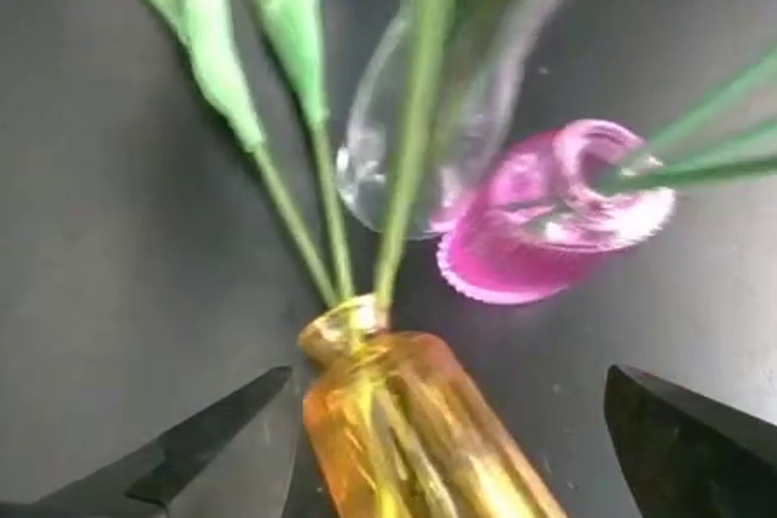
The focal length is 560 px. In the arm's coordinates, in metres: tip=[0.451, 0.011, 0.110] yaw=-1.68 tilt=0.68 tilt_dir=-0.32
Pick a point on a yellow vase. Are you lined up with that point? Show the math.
Yellow vase: pixel (426, 475)
Going straight down, the gripper lands at: (414, 416)
Error right in the picture: about 0.003 m
Error up in the picture: about -0.017 m
Picture right, in the arm's axes = (cos(yaw), sin(yaw)) = (cos(-1.68), sin(-1.68)) = (-0.109, -0.994)
Picture up, in the arm's axes = (-sin(yaw), cos(yaw)) = (0.994, -0.109)
Move = error right * picture right + error up * picture up = 0.003 * (-0.109, -0.994) + (-0.017) * (0.994, -0.109) = (-0.017, -0.001) m
New position = tip + move = (0.451, 0.011) + (-0.017, -0.001) = (0.434, 0.010) m
Length of the move = sqrt((-0.017)^2 + (-0.001)^2) = 0.017 m
Lined up (within 0.02 m)? 0.017 < 0.02, so yes
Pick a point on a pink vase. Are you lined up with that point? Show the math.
Pink vase: pixel (549, 215)
Going straight down, the gripper lands at: (414, 416)
Error right in the picture: about 0.040 m
Error up in the picture: about 0.060 m
Picture right, in the arm's axes = (cos(yaw), sin(yaw)) = (cos(-1.68), sin(-1.68)) = (-0.109, -0.994)
Picture up, in the arm's axes = (-sin(yaw), cos(yaw)) = (0.994, -0.109)
Move = error right * picture right + error up * picture up = 0.040 * (-0.109, -0.994) + 0.060 * (0.994, -0.109) = (0.055, -0.046) m
New position = tip + move = (0.451, 0.011) + (0.055, -0.046) = (0.506, -0.035) m
Length of the move = sqrt(0.055^2 + (-0.046)^2) = 0.072 m
Lined up (within 0.02 m)? 0.072 >= 0.02, so no
